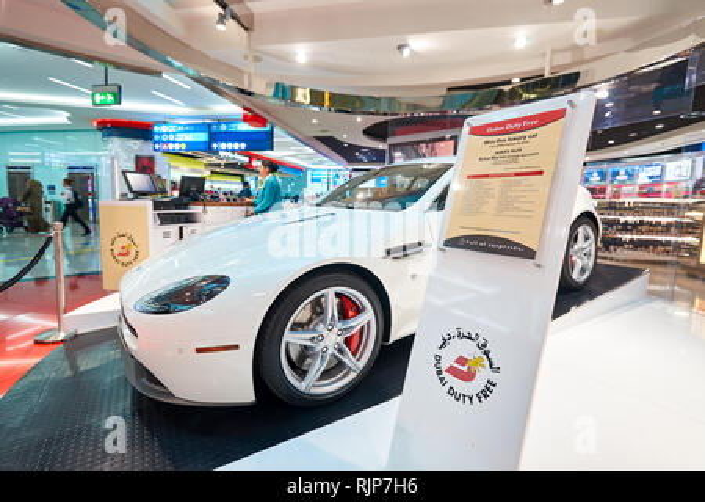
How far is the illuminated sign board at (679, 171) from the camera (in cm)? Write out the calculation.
Opposite edges: (664, 170), (691, 170)
Real size ≈ 31.1 cm
Size in pixels = 691 − 664 = 27 px
Focal length ≈ 330 px
Distance from the camera = focal length × real size / size in pixels = 330 × 31.1 / 27 = 380.1 cm
